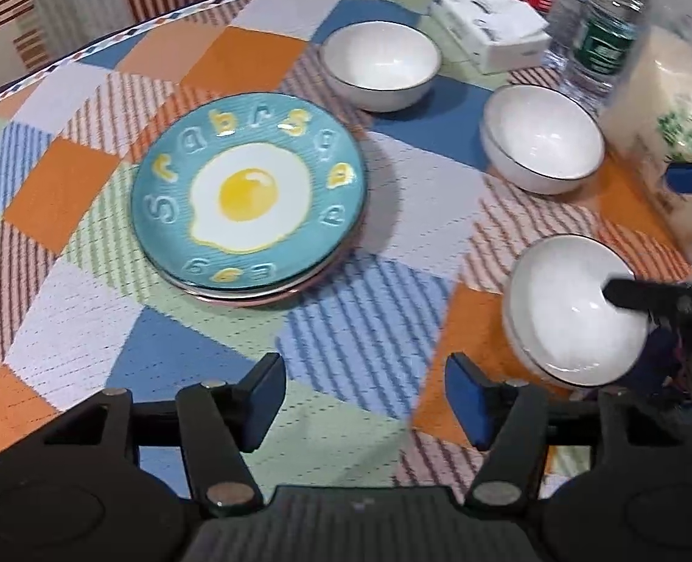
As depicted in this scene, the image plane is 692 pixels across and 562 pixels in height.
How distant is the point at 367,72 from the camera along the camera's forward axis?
1.493ft

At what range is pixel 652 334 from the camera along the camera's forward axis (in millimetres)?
338

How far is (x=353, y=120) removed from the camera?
17.62 inches

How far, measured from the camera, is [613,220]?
39.1 cm

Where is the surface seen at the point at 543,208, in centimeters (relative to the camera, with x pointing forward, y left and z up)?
(39.8, -18.6, 6.8)

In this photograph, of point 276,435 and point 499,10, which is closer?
point 276,435

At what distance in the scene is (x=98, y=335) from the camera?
354mm

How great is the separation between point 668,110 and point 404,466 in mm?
372

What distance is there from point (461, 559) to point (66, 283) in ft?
1.413

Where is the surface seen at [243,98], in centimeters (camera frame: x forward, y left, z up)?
(39.4, 9.7, 16.9)

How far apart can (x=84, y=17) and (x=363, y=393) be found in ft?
4.414

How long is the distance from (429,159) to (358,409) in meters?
0.244

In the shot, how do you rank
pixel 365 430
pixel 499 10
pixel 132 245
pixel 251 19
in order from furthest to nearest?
pixel 251 19, pixel 499 10, pixel 132 245, pixel 365 430

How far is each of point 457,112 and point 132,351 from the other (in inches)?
15.59

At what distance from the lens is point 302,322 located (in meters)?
0.360

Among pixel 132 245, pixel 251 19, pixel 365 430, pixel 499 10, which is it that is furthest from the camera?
pixel 251 19

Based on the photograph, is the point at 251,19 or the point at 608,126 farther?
the point at 251,19

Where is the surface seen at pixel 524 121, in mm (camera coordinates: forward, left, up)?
(403, -176, 156)

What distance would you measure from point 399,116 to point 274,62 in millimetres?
171

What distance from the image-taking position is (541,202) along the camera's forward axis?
40.0 centimetres

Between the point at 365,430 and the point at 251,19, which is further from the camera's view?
the point at 251,19

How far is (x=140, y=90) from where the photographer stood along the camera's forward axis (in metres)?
0.480

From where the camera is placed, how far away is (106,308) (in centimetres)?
36.5
